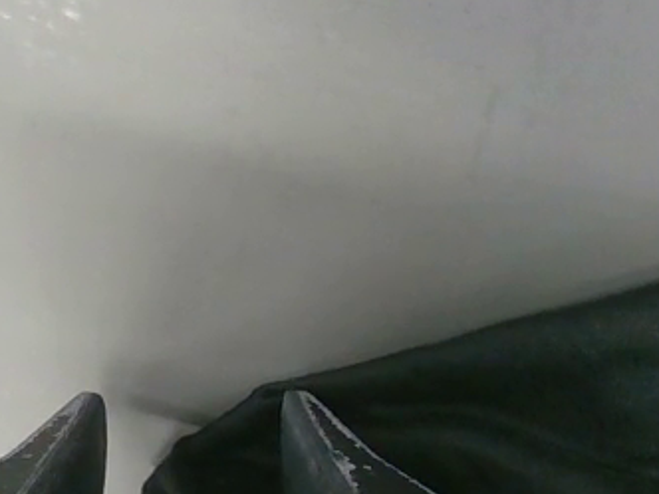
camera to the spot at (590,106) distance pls Approximately 12.2 centimeters.
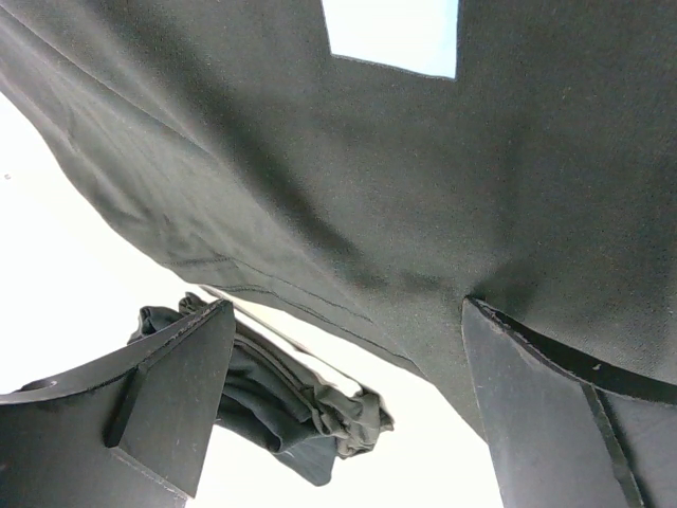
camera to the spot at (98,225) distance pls Approximately 41.5 centimeters.
